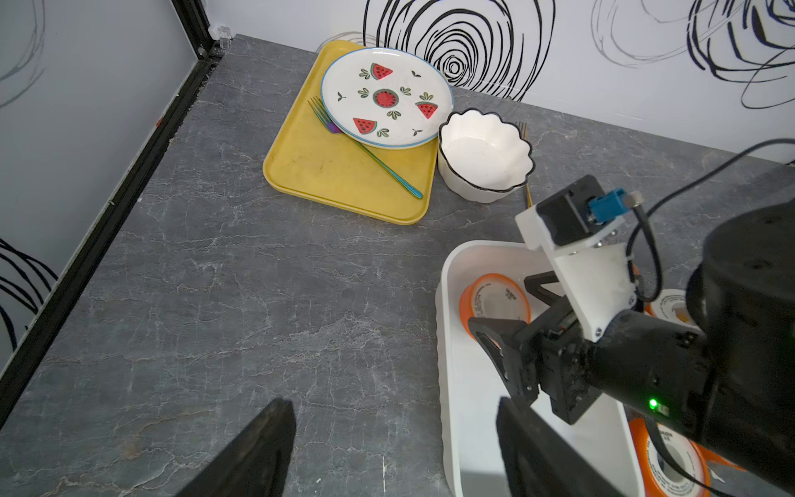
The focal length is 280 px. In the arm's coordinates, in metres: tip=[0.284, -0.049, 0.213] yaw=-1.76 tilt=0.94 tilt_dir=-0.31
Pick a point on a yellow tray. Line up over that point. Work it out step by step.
Yellow tray: pixel (316, 166)
Spot straight below the gripper: (360, 400)
Error right in the image ≈ -0.074 m
Error up in the image ≈ 0.271 m
Image right, in the arm's axes = (cos(yaw), sin(yaw)) = (cos(-1.76), sin(-1.76)) = (-0.188, -0.982)
Image up, in the arm's axes = (-sin(yaw), cos(yaw)) = (0.982, -0.188)
Move = error right × image right + error up × image up = -0.074 × (-0.188, -0.982) + 0.271 × (0.982, -0.188) = (0.280, 0.022) m
Goal = tip + move = (0.284, -0.049) + (0.280, 0.022) = (0.564, -0.027) m
Distance to move = √(0.280² + 0.022²) = 0.281 m
Lined up to begin with (within 0.02 m)? 0.281 ≥ 0.02, so no
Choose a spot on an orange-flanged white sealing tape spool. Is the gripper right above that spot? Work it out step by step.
Orange-flanged white sealing tape spool: pixel (492, 297)
Spot straight below the gripper: (360, 400)
Error right in the image ≈ 0.137 m
Error up in the image ≈ 0.094 m
Image right, in the arm's axes = (cos(yaw), sin(yaw)) = (cos(-1.76), sin(-1.76)) = (-0.188, -0.982)
Image up, in the arm's axes = (-sin(yaw), cos(yaw)) = (0.982, -0.188)
Move = error right × image right + error up × image up = 0.137 × (-0.188, -0.982) + 0.094 × (0.982, -0.188) = (0.067, -0.152) m
Goal = tip + move = (0.284, -0.049) + (0.067, -0.152) = (0.351, -0.201) m
Distance to move = √(0.067² + (-0.152)²) = 0.166 m
Lined up (within 0.02 m)? 0.166 ≥ 0.02, so no
